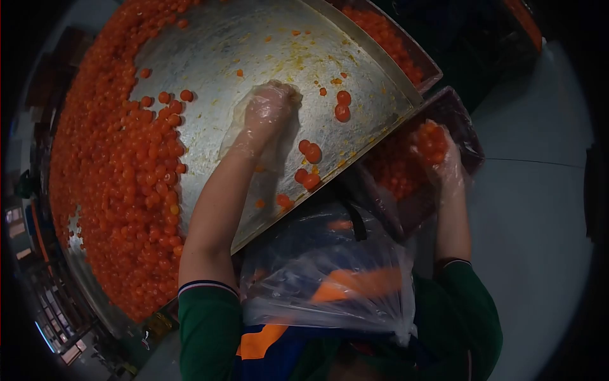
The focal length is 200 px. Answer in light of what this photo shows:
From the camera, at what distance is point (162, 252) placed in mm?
382

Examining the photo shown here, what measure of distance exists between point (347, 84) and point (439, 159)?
24.0 centimetres

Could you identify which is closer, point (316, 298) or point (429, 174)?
point (316, 298)

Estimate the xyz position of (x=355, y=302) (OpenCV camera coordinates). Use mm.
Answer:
(52, 107, 162)

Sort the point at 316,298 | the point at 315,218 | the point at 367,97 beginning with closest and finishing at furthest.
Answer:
the point at 316,298
the point at 367,97
the point at 315,218

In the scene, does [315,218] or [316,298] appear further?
[315,218]

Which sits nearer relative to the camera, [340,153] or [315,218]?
[340,153]

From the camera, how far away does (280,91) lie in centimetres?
28.4

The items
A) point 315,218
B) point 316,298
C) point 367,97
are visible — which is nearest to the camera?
point 316,298

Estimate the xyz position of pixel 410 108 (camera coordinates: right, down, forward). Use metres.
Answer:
(0.231, -0.178, 0.339)

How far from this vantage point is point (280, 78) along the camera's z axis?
0.346m

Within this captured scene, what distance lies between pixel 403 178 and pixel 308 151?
19.04 inches

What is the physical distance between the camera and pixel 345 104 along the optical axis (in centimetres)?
33.4

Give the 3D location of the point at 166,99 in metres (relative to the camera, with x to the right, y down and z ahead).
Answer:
(-0.332, -0.228, 0.354)

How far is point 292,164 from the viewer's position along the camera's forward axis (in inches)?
14.67

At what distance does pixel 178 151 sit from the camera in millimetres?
367

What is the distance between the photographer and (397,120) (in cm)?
34.7

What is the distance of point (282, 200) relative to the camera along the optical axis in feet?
1.247

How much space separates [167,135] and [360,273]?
464 mm

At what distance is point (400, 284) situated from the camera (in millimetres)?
169

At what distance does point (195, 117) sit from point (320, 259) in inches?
15.24

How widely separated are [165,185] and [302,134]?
0.325m

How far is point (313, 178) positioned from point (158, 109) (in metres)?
0.433
